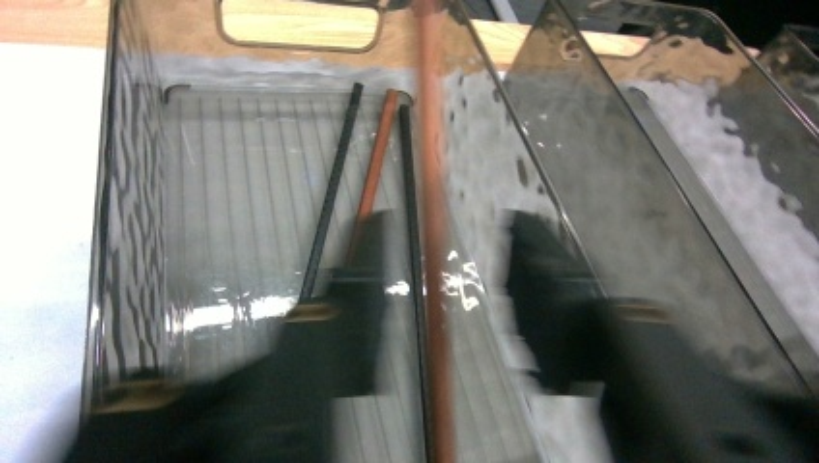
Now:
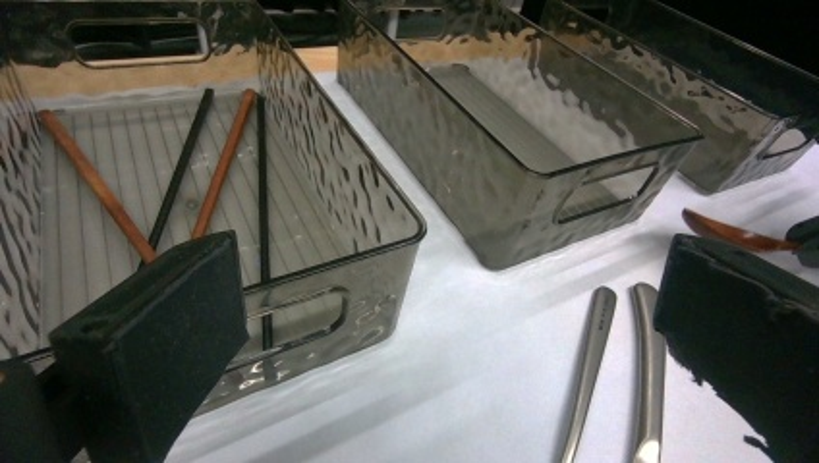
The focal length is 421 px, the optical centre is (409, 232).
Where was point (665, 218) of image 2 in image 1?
out of view
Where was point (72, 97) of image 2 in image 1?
[203, 70]
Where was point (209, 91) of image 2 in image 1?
[358, 87]
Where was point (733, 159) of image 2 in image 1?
out of view
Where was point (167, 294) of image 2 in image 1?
on the gripper
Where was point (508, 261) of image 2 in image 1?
hidden
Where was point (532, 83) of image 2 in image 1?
[739, 157]
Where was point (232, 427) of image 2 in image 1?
out of view
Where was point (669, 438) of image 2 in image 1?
out of view
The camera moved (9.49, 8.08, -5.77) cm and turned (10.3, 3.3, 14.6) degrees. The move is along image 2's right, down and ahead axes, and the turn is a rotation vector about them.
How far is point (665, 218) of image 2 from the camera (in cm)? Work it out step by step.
In image 1: out of view, so can't triangulate
Depth by eye ≈ 32.7 cm
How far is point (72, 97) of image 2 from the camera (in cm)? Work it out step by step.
In image 1: (203, 70)
Lens distortion: small
With the camera's turn undone = (203, 70) rotated by (-10.3, -3.3, -14.6) degrees = (156, 206)
Disparity in y = 206 − 97 = 109 px
Pixels from centre = 206 − 232 = -26 px
Depth = (focal length × move down − pixels from centre × move ahead) ÷ disparity = (421 × 8.08 − (-26) × (-5.77)) ÷ 109 = (3401.68 − 150.02) ÷ 109 = 3251.66 ÷ 109 = 29.8 cm
